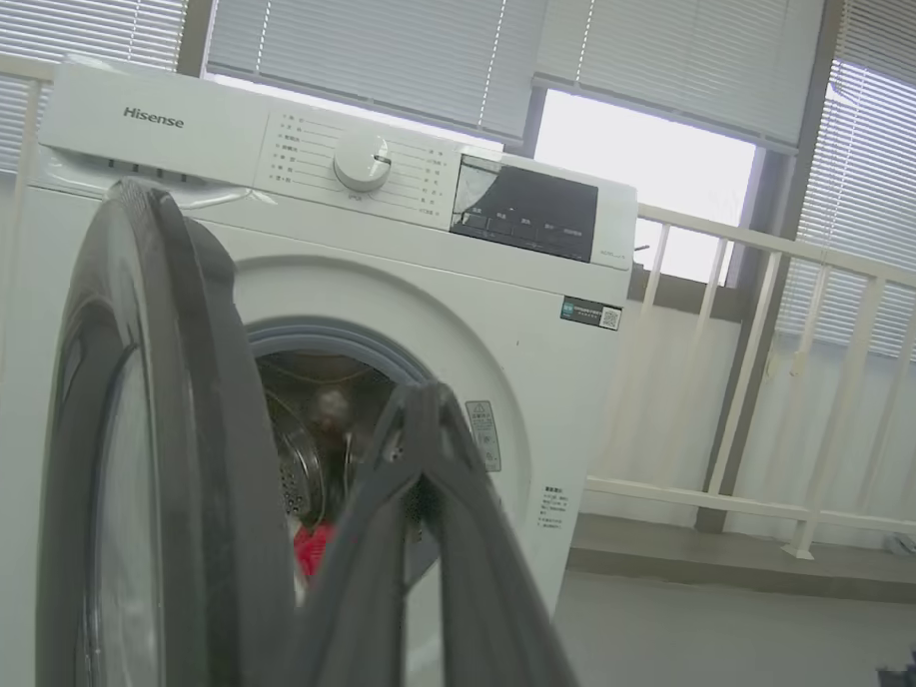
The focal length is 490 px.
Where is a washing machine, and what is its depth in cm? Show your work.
Position in the image: (357, 259)
Edges: (3, 368), (595, 448)
Size in the image = sqrt((595 - 3)**2 + (448 - 368)**2) = 597 px
Physical size ~ 59.1 cm
Depth = focal length * physical size / size in the image = 490 * 59.1 / 597 = 48.5 cm
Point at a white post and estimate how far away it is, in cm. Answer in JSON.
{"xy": [858, 345], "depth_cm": 152.1}
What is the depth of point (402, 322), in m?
0.50
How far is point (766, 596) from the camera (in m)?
1.40
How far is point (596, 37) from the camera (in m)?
1.39
